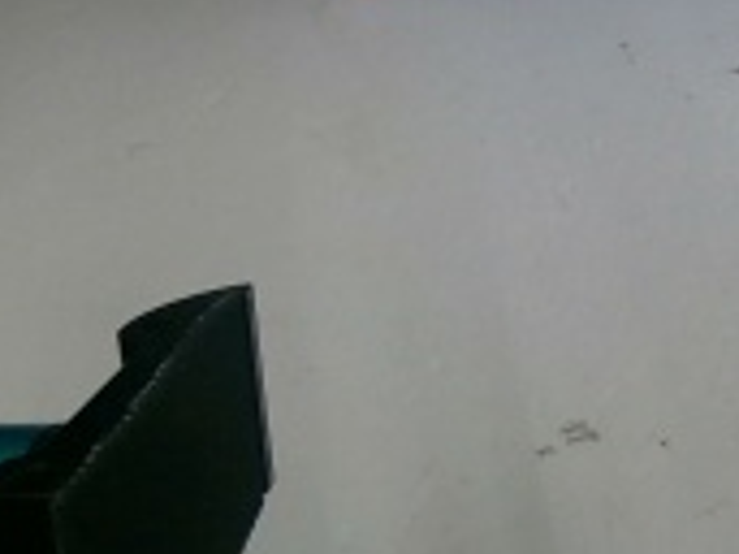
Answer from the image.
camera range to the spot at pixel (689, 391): 23.1 cm.
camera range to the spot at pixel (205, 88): 32.2 cm.
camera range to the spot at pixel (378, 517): 22.5 cm.
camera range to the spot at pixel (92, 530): 7.1 cm.
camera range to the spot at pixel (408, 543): 22.0 cm.
